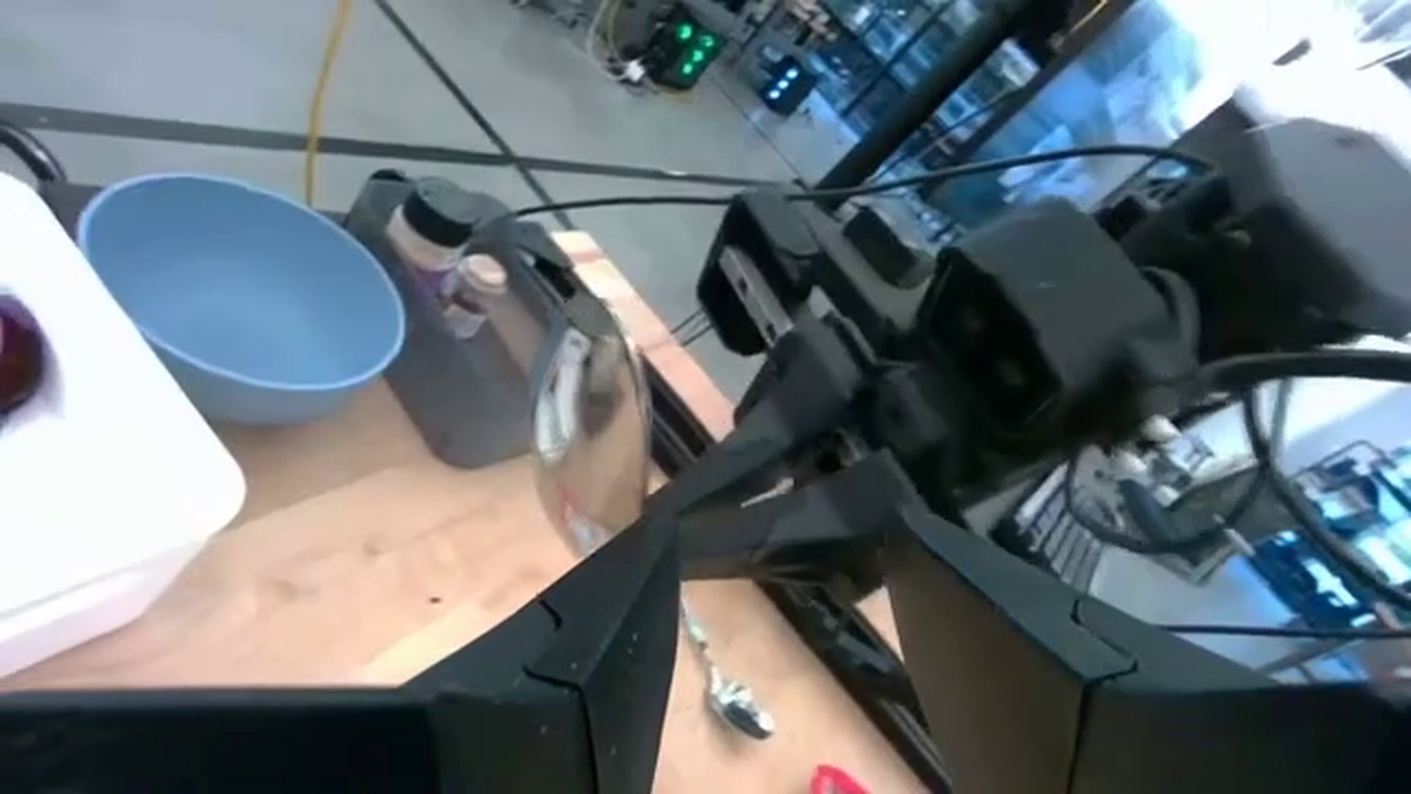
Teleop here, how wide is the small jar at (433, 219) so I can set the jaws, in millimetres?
45 millimetres
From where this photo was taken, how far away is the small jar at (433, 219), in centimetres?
44 centimetres
